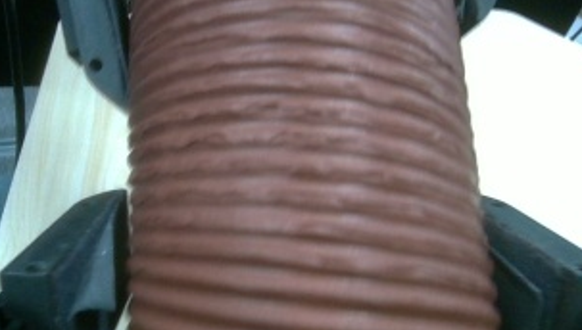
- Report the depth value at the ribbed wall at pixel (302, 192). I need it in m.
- 0.051 m
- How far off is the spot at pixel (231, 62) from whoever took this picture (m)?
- 0.061 m
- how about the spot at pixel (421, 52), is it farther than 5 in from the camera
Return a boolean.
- false
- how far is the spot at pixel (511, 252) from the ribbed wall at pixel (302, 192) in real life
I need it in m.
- 0.041 m
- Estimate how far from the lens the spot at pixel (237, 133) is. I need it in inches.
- 2.3 in
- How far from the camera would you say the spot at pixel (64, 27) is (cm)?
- 9.0 cm
